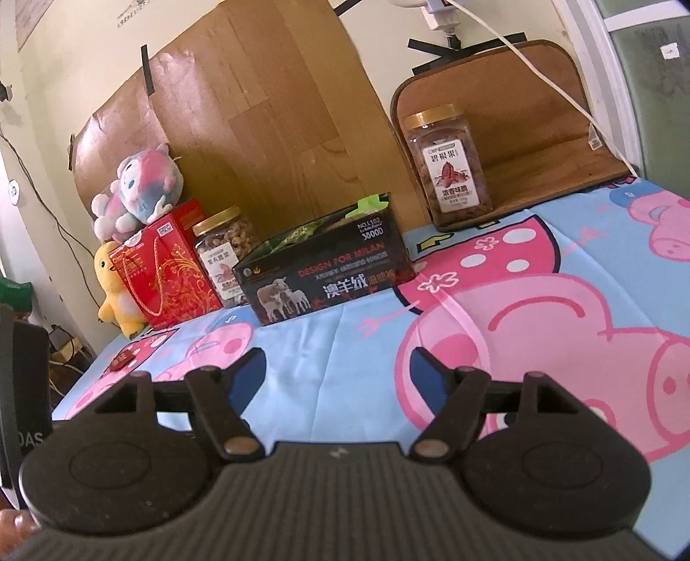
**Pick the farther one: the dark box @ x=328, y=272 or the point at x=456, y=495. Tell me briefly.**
The dark box @ x=328, y=272 is further.

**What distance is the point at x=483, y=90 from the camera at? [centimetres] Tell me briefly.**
Roughly 42.0 centimeters from the viewpoint.

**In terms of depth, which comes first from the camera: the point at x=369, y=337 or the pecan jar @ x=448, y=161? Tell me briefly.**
The point at x=369, y=337, it seems.

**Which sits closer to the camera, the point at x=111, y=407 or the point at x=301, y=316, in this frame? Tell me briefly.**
Going with the point at x=111, y=407.

